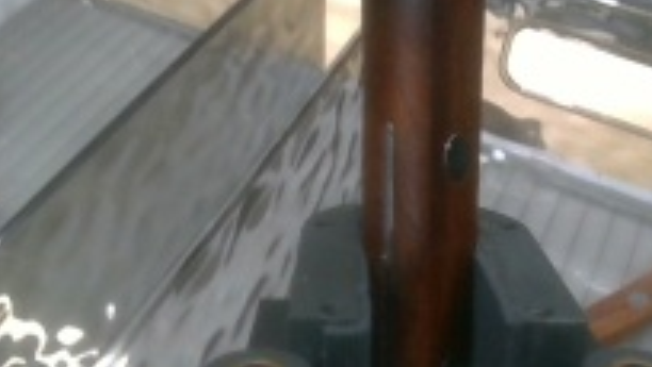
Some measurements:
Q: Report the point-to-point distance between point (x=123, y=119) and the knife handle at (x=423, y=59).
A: It comes to 0.126m.
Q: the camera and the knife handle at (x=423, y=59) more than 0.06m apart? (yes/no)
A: yes
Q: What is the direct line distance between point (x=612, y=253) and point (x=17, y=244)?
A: ~0.194m
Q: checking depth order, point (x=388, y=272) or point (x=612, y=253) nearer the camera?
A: Point (x=388, y=272) sits closer.
